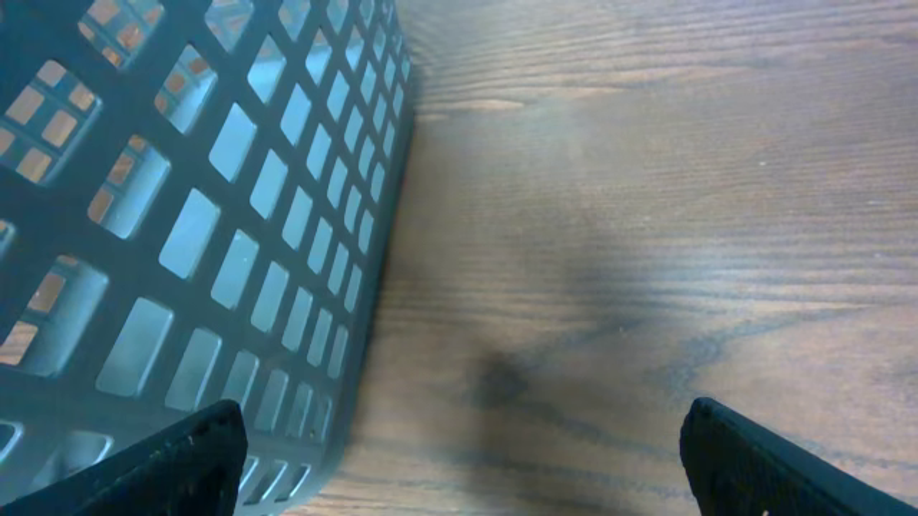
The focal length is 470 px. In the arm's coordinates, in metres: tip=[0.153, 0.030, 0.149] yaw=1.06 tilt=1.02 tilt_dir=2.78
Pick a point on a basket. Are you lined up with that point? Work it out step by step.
Basket: at (205, 121)
Spot straight below the gripper: (537, 489)
Error right in the picture ≈ -0.071 m
Error up in the picture ≈ 0.084 m
Picture right, in the arm's axes = (cos(yaw), sin(yaw)) = (cos(1.06), sin(1.06)) = (0.489, 0.872)
Picture up, in the arm's axes = (-sin(yaw), cos(yaw)) = (-0.872, 0.489)
Move = error right × picture right + error up × picture up = -0.071 × (0.489, 0.872) + 0.084 × (-0.872, 0.489) = (-0.108, -0.021) m
Goal = tip + move = (0.153, 0.030) + (-0.108, -0.021) = (0.045, 0.009) m
Length of the move = √((-0.108)² + (-0.021)²) = 0.110 m
Lined up (within 0.02 m)? 0.110 ≥ 0.02, so no
